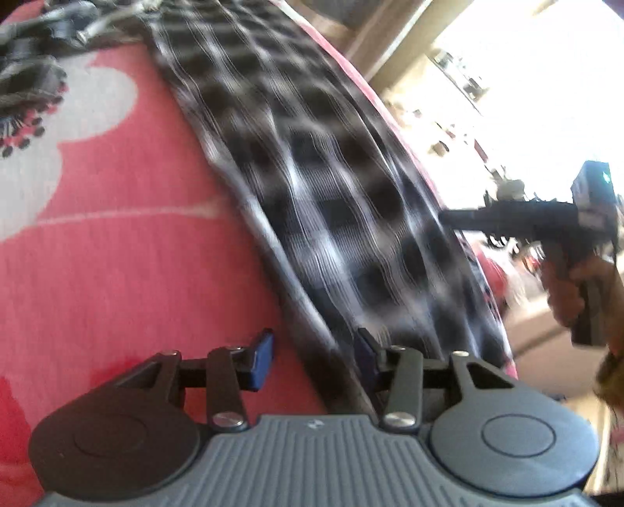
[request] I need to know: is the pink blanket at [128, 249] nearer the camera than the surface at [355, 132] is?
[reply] yes
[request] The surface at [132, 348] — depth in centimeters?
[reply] 11.4
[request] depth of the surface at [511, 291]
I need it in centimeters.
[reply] 113.6
